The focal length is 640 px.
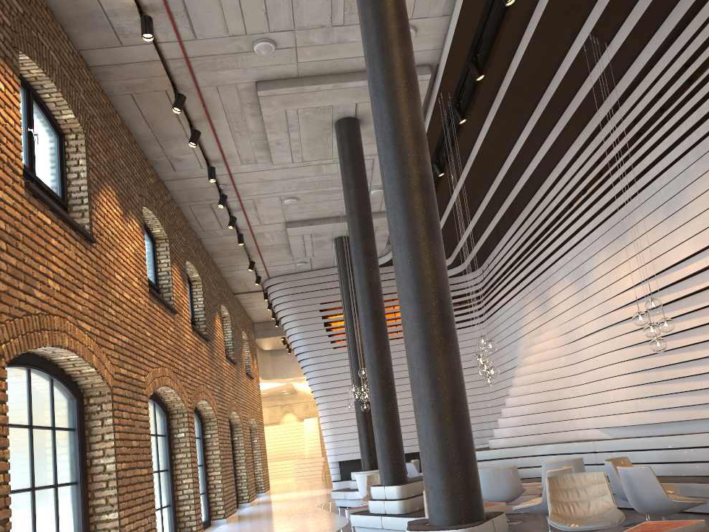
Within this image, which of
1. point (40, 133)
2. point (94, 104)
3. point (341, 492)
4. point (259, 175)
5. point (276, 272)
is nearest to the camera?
point (40, 133)

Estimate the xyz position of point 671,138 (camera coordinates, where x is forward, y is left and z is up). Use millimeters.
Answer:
(7337, -3537, 1406)

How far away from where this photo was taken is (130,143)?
31.0 ft

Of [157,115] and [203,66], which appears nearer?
[203,66]

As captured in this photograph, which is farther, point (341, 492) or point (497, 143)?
point (341, 492)

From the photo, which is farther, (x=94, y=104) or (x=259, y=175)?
(x=259, y=175)

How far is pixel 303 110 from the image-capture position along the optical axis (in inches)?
366

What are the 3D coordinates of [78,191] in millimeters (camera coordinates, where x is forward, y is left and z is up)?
(7271, 3112, 830)

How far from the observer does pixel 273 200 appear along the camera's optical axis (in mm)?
12597

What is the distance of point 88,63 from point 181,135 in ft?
6.65

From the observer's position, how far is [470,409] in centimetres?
1614

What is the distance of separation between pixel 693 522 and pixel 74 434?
19.7 ft

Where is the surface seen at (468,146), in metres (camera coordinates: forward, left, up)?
(10.95, -1.90, 1.99)

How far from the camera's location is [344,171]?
9448 mm

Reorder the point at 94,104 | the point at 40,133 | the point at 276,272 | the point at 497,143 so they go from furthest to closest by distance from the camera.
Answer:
the point at 276,272
the point at 497,143
the point at 94,104
the point at 40,133

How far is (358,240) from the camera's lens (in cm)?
911

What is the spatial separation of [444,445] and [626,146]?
606 centimetres

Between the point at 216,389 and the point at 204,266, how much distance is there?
2804 mm

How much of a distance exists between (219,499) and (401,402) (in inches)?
224

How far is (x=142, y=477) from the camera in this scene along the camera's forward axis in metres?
7.66

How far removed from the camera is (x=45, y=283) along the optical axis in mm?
5719

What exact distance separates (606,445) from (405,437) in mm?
7864

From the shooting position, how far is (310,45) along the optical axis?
26.7 feet
